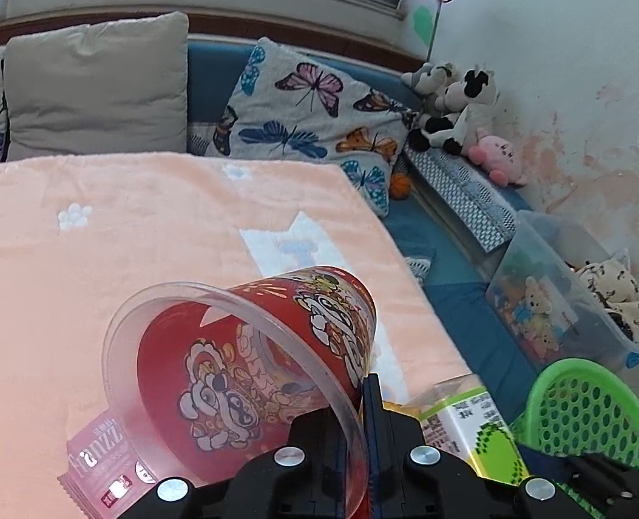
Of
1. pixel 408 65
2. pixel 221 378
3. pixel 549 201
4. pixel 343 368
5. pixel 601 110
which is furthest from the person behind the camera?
pixel 408 65

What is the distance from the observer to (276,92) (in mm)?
1026

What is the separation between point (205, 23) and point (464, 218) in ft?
3.770

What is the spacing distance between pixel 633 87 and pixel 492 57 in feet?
1.963

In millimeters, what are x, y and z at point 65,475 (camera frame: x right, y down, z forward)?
(-139, 110, 140)

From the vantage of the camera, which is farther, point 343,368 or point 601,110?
point 601,110

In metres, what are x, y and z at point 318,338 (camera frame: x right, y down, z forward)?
(0.000, 0.022, 0.102)

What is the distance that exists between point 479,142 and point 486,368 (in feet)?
2.449

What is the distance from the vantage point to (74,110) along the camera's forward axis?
0.817 m

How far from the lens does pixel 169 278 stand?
0.300 metres

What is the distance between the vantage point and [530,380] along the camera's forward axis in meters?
0.717

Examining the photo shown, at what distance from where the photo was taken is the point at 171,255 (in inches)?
12.70

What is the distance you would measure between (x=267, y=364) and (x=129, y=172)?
1.210ft

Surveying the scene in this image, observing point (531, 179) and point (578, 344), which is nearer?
point (578, 344)

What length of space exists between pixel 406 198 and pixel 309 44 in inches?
29.40

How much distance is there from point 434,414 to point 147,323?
6.44 inches

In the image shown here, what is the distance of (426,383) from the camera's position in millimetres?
282

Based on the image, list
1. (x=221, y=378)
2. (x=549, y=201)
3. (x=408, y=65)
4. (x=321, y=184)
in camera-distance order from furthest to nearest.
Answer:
(x=408, y=65), (x=549, y=201), (x=321, y=184), (x=221, y=378)

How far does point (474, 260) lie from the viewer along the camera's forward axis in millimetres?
1012

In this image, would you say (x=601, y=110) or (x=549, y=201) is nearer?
(x=601, y=110)

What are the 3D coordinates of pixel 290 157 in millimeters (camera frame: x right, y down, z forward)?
(-86, -293, 1048)

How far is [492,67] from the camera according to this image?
116.9 centimetres

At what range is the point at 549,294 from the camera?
0.712 meters
